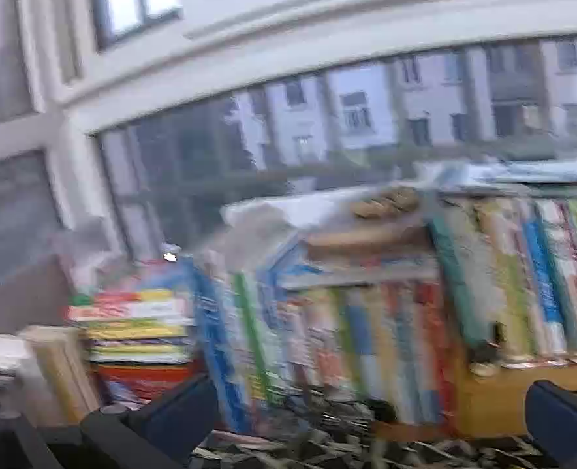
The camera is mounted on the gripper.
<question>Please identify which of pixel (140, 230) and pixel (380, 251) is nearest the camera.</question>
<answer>That's pixel (380, 251).</answer>
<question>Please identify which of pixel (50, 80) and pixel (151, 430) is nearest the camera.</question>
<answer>That's pixel (151, 430).</answer>
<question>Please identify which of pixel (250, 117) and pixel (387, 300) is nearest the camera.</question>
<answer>That's pixel (387, 300).</answer>
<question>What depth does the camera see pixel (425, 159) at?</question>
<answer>Close to 77.4cm.</answer>
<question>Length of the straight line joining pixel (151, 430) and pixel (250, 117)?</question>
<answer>That's roughly 82.9cm.</answer>
